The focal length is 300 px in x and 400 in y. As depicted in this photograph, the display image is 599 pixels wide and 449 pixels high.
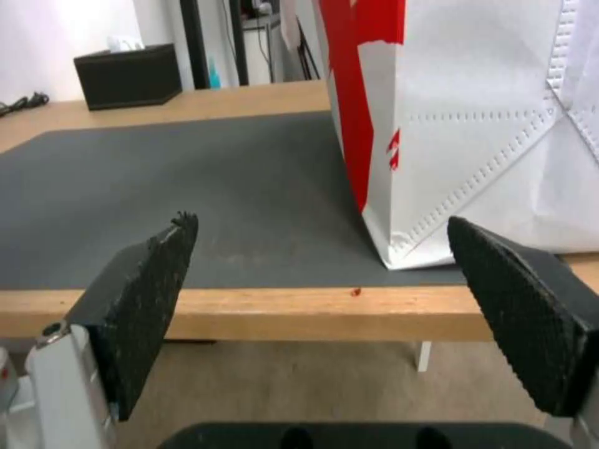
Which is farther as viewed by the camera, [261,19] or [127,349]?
[261,19]

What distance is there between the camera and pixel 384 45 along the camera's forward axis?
0.212m

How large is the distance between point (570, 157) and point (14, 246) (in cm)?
53.5

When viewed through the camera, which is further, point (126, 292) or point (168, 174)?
point (168, 174)

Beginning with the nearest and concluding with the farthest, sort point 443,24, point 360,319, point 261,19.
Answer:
point 443,24, point 360,319, point 261,19

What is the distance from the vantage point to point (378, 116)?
0.233 m

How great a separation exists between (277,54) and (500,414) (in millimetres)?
2021

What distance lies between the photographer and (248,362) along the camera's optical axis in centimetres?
119.5

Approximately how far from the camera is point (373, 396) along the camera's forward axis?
3.496ft

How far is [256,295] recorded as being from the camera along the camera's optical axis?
0.858ft

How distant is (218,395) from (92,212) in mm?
878

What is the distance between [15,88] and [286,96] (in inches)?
32.33

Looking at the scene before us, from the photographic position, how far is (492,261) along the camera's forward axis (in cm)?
10.1

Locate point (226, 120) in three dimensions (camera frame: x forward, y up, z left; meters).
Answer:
(0.598, 0.153, 0.148)

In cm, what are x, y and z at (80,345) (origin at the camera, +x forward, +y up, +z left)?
(6.7, -2.0, 4.9)

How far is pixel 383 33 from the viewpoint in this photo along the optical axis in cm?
20.9

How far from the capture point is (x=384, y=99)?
224mm
